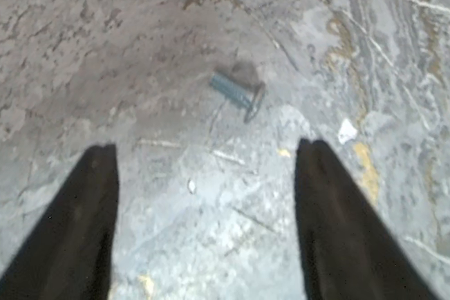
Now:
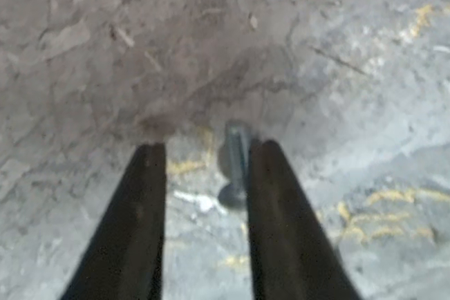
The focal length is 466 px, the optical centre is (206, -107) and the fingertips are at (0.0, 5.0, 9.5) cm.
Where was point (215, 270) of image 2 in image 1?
out of view
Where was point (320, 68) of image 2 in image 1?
[241, 226]
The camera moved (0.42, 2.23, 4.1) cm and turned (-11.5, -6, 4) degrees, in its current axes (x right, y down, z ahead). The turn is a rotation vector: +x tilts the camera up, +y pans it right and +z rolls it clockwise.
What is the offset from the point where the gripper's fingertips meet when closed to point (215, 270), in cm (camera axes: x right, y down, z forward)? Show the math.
In image 1: out of view, so can't triangulate
Depth by eye ≈ 10.7 cm
Right of the camera ≈ 0.2 cm
Down from the camera ≈ 8.1 cm
From the fingertips = (right, down, depth) - fingertips = (0.2, 8.1, 10.7) - (0.0, 5.0, 9.5) = (0.2, 3.1, 1.2) cm
Is that point where the fingertips would close? no
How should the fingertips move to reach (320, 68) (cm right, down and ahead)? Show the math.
In image 1: (241, 226)
Lens distortion: small, but non-square pixels can throw off triangulation
Depth by eye ≈ 10.0 cm
Right of the camera ≈ 2.4 cm
Down from the camera ≈ 3.5 cm
From the fingertips = (right, down, depth) - fingertips = (2.4, 3.5, 10.0) - (0.0, 5.0, 9.5) = (2.4, -1.5, 0.5) cm
Is that point where the fingertips would close? maybe
